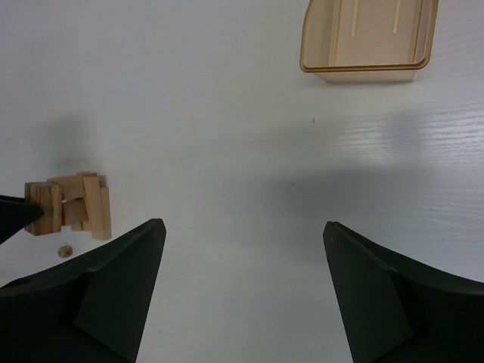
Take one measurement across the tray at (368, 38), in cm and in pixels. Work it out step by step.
True size: about 8.1 cm
Edges: (302, 41), (432, 41)
Size in the image = 432 - 302 = 130 px
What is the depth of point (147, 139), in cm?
36.9
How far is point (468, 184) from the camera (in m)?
0.226
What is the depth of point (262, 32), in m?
0.286
